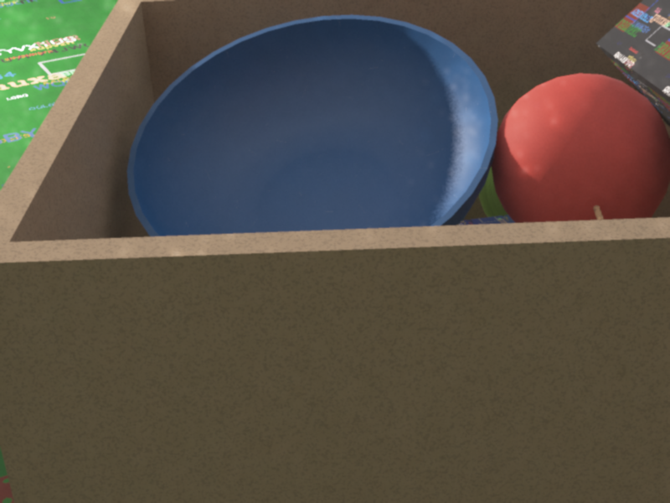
Q1. Checking: how far is the surface at (291, 33) from my camera right now? A rough figure will do.
A1. Approximately 524mm.

Q2. Quick one: depth of the bowl located at (316, 133)? A rough figure will do.
A2. Approximately 530mm.

Q3. How far are the surface at (420, 417) and the bowl located at (316, 133) from each other? A rough figure will do.
A3. Approximately 218mm.

Q4. Tell me the distance from the camera to the surface at (187, 308). A rough figure will do.
A4. Approximately 327mm.

Q5. Which has the larger depth value, the surface at (420, 417) or the surface at (492, 189)?
A5. The surface at (492, 189).

Q6. How much distance separates the camera from the surface at (575, 147)? A rough figure will do.
A6. Approximately 423mm.

Q7. Where along the depth axis is the surface at (187, 227), counting from the camera? A rough figure will do.
A7. Approximately 486mm.

Q8. Range to the surface at (667, 184)? A rough figure will do.
A8. Approximately 443mm.

